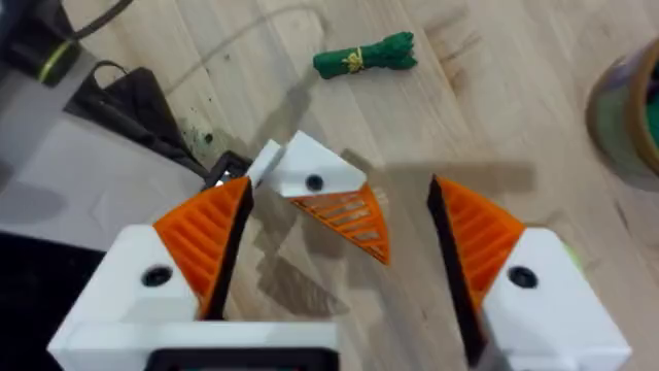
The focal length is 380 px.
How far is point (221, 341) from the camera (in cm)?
9.5
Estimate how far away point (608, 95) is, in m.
0.311
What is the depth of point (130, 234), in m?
0.132
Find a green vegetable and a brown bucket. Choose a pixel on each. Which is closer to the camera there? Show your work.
Green vegetable: pixel (366, 55), depth: about 37.2 cm
Brown bucket: pixel (628, 113), depth: about 27.9 cm
Comparison: 27.9 < 37.2
Closer to the camera: brown bucket
